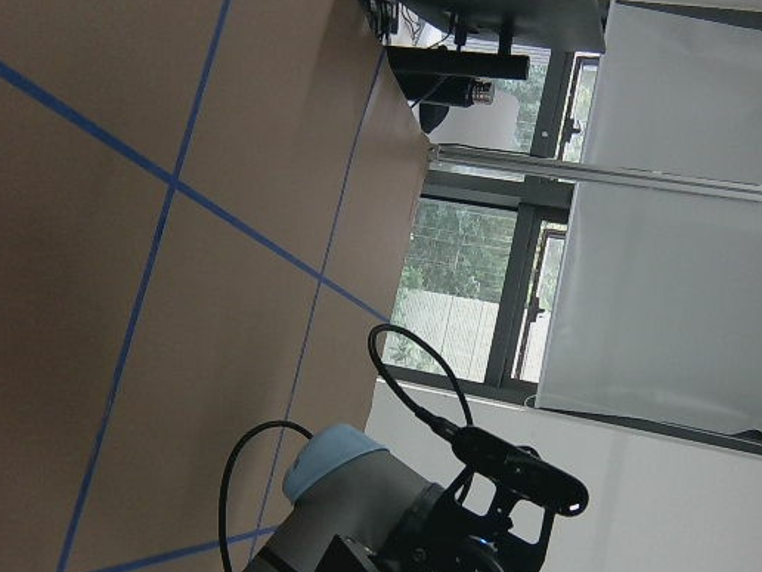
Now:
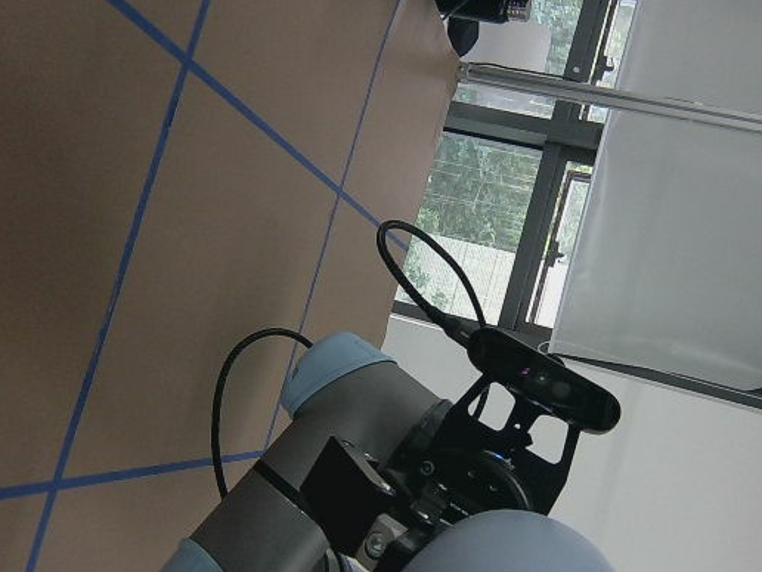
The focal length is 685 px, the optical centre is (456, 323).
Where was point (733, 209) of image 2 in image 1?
[704, 258]
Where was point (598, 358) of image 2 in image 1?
[585, 410]
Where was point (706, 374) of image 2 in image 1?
[691, 421]
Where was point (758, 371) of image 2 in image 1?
[742, 415]
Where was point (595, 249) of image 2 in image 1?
[575, 303]
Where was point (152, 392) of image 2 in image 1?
[148, 487]
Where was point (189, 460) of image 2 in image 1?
[187, 547]
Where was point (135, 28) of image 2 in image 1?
[126, 160]
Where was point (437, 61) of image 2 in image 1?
[409, 146]
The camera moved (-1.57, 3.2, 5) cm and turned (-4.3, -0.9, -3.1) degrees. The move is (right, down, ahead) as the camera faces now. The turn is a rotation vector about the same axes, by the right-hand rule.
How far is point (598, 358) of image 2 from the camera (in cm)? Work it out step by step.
Same point in image 1: (585, 410)
Lens distortion: small
Corrected for the turn = (585, 410) rotated by (4.3, 0.9, 3.1) degrees = (592, 365)
Disparity in y = 365 - 358 = 7 px, too small to triangulate
Estimated depth ≈ 263.3 cm
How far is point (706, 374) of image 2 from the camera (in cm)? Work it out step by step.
Same point in image 1: (691, 421)
Lens distortion: small
Corrected for the turn = (691, 421) rotated by (4.3, 0.9, 3.1) degrees = (697, 382)
Disparity in x = 697 - 706 = -9 px, too small to triangulate
Estimated depth ≈ 256.7 cm
